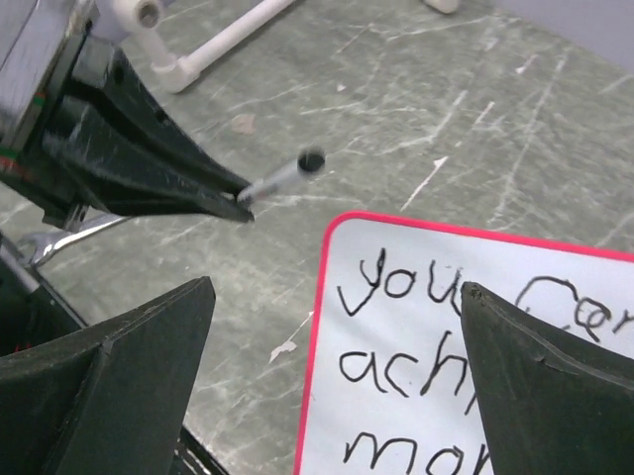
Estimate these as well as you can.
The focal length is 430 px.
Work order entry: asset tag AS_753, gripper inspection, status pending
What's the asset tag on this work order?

AS_753

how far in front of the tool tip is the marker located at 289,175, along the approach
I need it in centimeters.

5.9cm

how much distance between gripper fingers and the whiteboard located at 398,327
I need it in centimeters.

20.0cm

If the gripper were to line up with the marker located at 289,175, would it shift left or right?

left

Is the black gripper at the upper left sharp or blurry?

It's somewhat blurry, while the floor behind it looks sharper.

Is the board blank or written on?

Written on

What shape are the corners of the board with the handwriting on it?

The visible corner is rounded.

